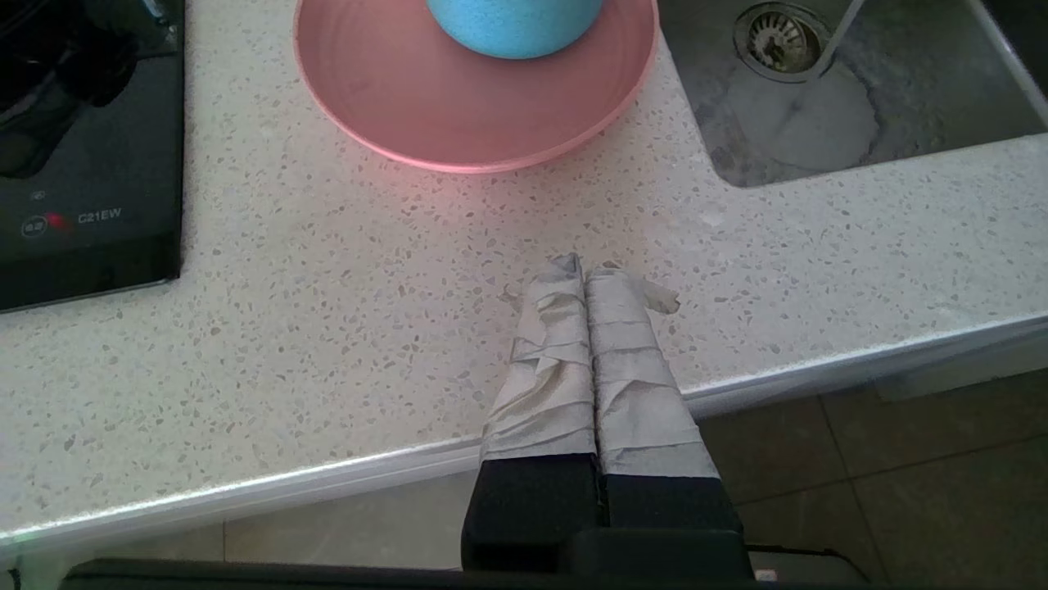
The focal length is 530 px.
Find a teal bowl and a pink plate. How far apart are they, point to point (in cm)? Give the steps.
Teal bowl: pixel (511, 29), depth ≈ 27.7 cm
Pink plate: pixel (453, 109), depth ≈ 29.0 cm
Difference in the image plane ≈ 4.9 cm
Depth difference = 29.0 − 27.7 = 1.3 cm
Straight-line distance = √(difference in the image plane² + depth difference²) = √(4.9² + 1.3²) = 5.1 cm
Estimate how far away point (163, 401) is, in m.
0.249
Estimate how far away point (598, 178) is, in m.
0.284
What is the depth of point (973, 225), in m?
0.280
